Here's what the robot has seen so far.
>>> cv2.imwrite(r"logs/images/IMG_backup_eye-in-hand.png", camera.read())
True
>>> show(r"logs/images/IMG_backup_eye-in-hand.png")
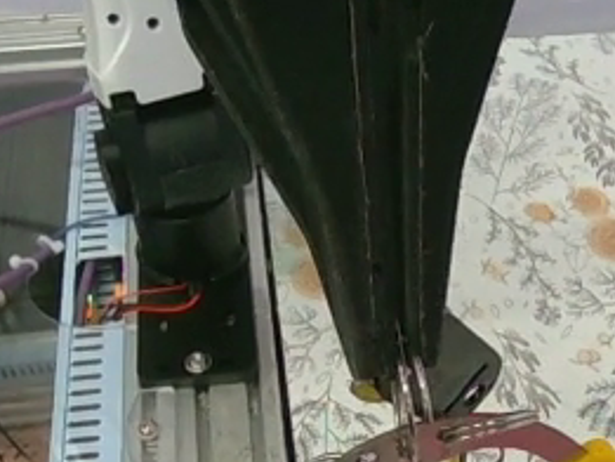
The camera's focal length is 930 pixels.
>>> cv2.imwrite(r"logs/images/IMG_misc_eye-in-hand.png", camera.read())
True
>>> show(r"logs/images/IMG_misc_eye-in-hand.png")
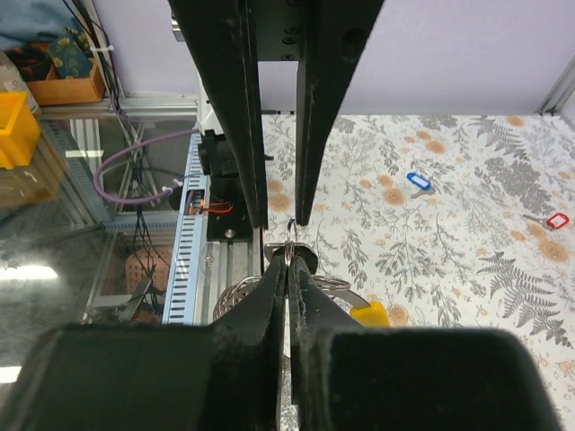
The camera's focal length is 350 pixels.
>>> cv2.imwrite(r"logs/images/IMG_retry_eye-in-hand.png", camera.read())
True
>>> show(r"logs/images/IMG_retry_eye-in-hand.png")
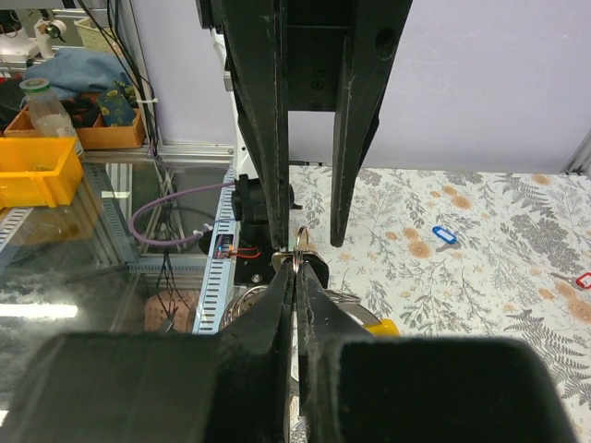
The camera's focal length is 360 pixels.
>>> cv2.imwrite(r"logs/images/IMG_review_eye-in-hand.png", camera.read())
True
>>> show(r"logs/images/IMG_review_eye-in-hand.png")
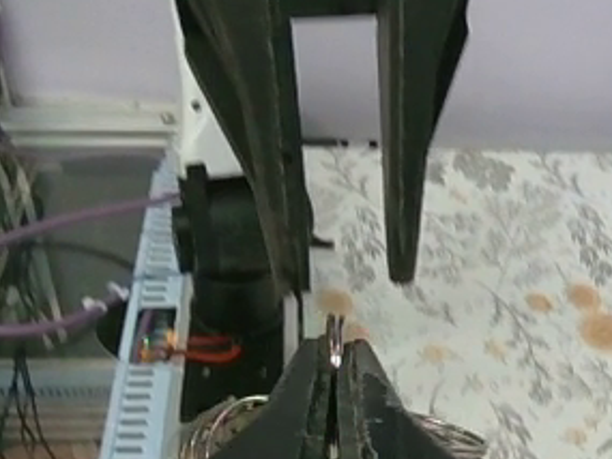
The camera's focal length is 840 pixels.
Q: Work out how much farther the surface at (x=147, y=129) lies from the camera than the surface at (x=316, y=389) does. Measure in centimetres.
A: 71.9 centimetres
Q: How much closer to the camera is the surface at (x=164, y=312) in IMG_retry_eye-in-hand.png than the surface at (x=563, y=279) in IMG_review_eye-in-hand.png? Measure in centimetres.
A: 16.1 centimetres
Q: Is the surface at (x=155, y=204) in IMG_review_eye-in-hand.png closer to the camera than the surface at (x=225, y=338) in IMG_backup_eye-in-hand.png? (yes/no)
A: no
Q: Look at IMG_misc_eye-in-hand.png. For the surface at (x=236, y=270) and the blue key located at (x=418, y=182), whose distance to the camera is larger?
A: the blue key located at (x=418, y=182)
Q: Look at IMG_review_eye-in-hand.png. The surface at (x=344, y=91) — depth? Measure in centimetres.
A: 85.5 centimetres
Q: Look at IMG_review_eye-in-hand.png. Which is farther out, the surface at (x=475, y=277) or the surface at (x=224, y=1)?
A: the surface at (x=475, y=277)
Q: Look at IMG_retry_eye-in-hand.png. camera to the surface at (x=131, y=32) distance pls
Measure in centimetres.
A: 65.2 centimetres
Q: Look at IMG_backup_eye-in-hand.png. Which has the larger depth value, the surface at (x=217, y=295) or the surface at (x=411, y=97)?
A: the surface at (x=217, y=295)
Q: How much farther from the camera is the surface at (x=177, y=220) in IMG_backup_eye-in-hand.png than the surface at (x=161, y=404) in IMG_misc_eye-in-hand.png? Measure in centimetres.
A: 52.0 centimetres
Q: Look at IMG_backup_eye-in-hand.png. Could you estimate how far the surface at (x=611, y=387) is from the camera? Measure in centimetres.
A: 53.0 centimetres
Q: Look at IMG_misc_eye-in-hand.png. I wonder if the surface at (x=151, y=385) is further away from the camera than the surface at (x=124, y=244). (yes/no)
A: no
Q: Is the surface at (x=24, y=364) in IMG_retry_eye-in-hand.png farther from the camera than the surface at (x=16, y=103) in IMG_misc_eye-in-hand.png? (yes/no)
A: no
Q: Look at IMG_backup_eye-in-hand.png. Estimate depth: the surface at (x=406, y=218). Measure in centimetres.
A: 14.6 centimetres
